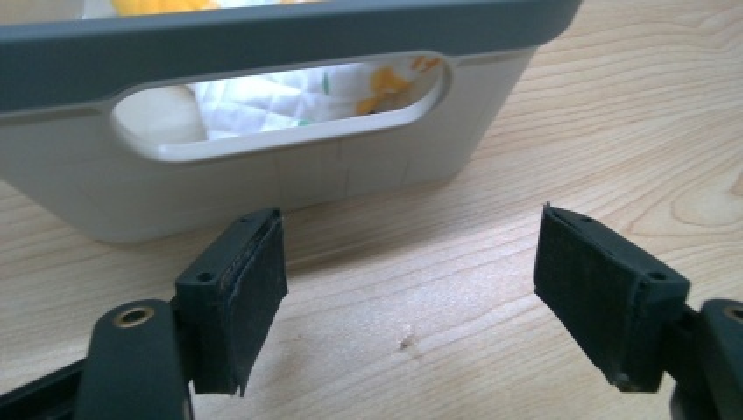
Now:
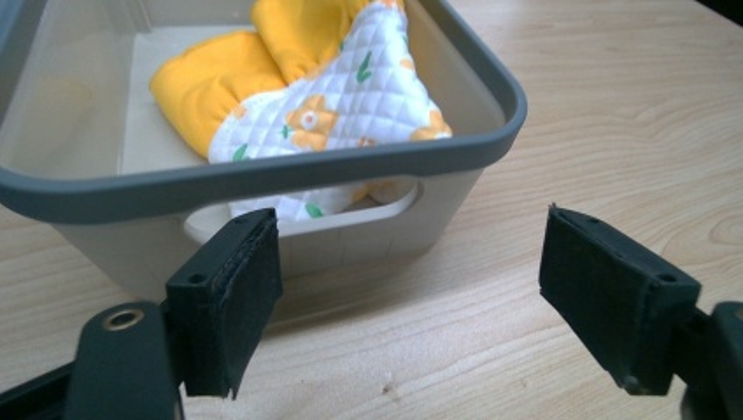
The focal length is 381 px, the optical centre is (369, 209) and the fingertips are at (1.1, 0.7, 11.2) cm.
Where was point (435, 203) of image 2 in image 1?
[464, 109]
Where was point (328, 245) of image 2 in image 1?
[326, 168]
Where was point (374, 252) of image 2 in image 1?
[385, 180]
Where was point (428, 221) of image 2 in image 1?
[453, 138]
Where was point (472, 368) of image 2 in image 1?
[510, 318]
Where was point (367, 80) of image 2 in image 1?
out of view
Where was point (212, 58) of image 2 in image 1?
out of view
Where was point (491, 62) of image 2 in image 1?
out of view
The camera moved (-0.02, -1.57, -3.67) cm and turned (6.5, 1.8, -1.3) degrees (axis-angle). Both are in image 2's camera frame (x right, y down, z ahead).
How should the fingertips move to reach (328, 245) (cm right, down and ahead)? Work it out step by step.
Same point in image 1: (326, 168)
Lens distortion: small
Corrected for the turn = (326, 168) rotated by (-6.5, -1.8, 1.3) degrees = (315, 210)
Shift in y = 210 - 245 = -35 px
Pixels from centre = 210 - 209 = 1 px
Depth = (focal length * move down - pixels from centre * move ahead) / shift = (381 * (-1.57) - 1 * (-3.67)) / (-35) = (-598.17 - (-3.67)) / (-35) = -594.5 / (-35) = 17.0 cm
Right of the camera = (x - centre x) * depth / focal length = (328 - 369) * 17.0 / 381 = -1.8 cm
Down from the camera = (y - centre y) * depth / focal length = (245 - 209) * 17.0 / 381 = 1.6 cm
Offset = (right, down, depth) - fingertips = (-1.8, 1.6, 17.0) - (1.1, 0.7, 11.2) = (-2.9, 0.9, 5.8) cm
Between the fingers? no
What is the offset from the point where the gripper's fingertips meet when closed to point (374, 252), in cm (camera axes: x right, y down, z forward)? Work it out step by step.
Same point in image 1: (385, 180)
Lens distortion: small
Corrected for the turn = (385, 180) rotated by (-6.5, -1.8, 1.3) degrees = (373, 224)
Shift in y = 224 - 252 = -28 px
Pixels from centre = 224 - 209 = 15 px
Depth = (focal length * move down - pixels from centre * move ahead) / shift = (381 * (-1.57) - 15 * (-3.67)) / (-28) = (-598.17 - (-55.05)) / (-28) = -543.12 / (-28) = 19.4 cm
Right of the camera = (x - centre x) * depth / focal length = (374 - 369) * 19.4 / 381 = 0.3 cm
Down from the camera = (y - centre y) * depth / focal length = (252 - 209) * 19.4 / 381 = 2.2 cm
Offset = (right, down, depth) - fingertips = (0.3, 2.2, 19.4) - (1.1, 0.7, 11.2) = (-0.8, 1.5, 8.2) cm
Between the fingers? no
